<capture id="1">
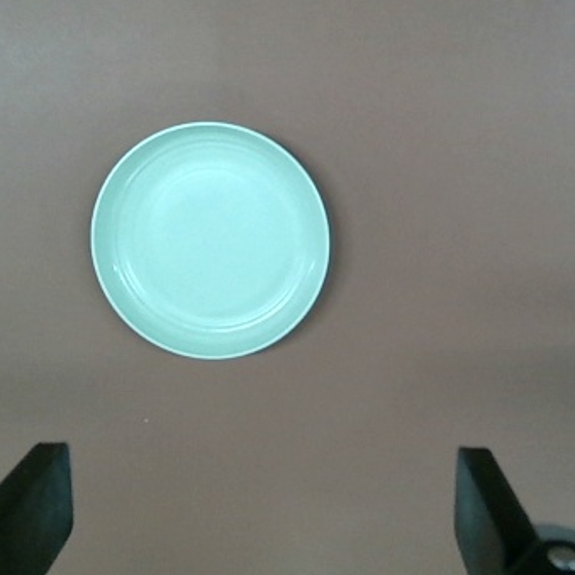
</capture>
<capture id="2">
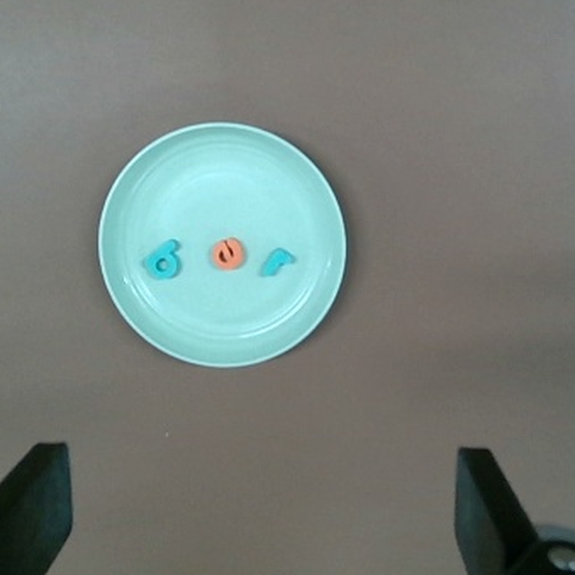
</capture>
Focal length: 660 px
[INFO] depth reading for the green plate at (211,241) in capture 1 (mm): 565
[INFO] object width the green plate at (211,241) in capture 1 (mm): 202
